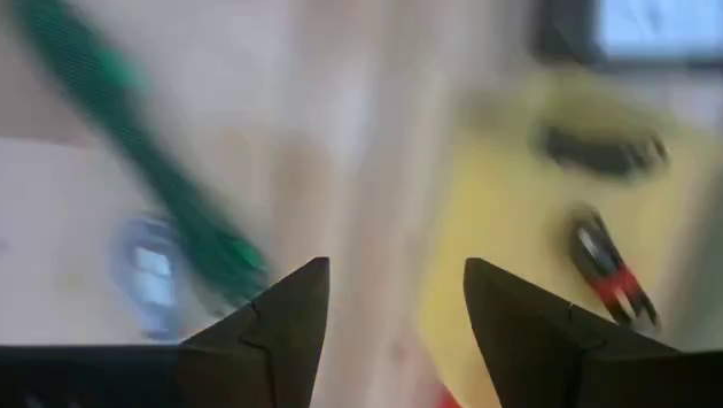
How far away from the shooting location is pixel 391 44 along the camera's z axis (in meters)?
0.21

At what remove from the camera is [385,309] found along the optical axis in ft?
0.81

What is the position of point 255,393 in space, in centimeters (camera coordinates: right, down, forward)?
(-1.5, 2.7, 5.4)

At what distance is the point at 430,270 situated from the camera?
0.828ft

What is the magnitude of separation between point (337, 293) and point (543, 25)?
21.0 cm

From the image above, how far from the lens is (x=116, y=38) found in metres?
0.17

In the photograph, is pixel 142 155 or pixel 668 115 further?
pixel 668 115

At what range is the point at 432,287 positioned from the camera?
256 millimetres

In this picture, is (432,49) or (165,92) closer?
(165,92)

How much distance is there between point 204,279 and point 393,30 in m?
0.17

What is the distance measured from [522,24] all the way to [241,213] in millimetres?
206

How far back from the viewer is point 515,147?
9.96 inches

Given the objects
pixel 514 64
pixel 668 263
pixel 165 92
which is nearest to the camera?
pixel 165 92

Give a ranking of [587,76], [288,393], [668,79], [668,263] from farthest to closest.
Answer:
[668,263] → [668,79] → [587,76] → [288,393]

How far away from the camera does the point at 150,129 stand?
0.18 meters

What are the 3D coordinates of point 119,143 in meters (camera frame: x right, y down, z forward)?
(-0.114, -0.029, 0.175)

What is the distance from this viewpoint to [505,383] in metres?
0.08

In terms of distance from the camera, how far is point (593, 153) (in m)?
0.28

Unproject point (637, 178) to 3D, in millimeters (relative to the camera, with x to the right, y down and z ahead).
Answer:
(225, -21, 300)

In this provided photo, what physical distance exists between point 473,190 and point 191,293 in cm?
18.3

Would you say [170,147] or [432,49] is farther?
[432,49]

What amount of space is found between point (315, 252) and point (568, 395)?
0.17 metres

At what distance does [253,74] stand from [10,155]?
0.11 m
